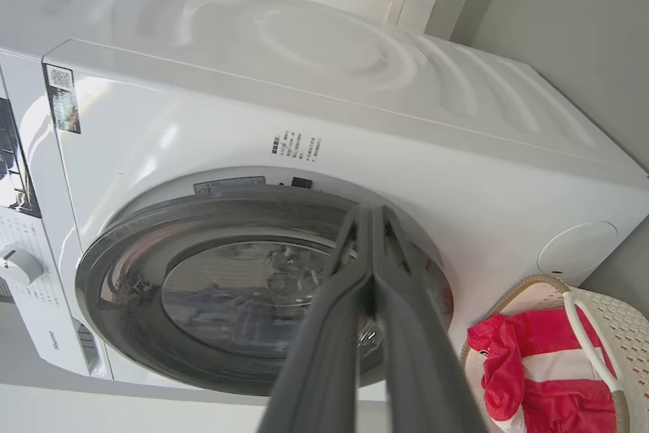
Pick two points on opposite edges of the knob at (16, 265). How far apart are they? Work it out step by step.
Physical size ≈ 5.2 cm
Edge pixels: (2, 251), (31, 281)
Size in pixels = sqrt((31 - 2)^2 + (281 - 251)^2) = 42 px
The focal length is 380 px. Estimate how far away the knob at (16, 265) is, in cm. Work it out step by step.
Depth = focal length * physical size / size in pixels = 380 * 5.2 / 42 = 47.0 cm
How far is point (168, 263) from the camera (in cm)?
46.1
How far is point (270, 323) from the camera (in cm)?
62.1
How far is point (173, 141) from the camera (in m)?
0.40
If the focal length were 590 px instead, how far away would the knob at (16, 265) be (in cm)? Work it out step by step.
Depth = focal length * physical size / size in pixels = 590 * 5.2 / 42 = 73.0 cm
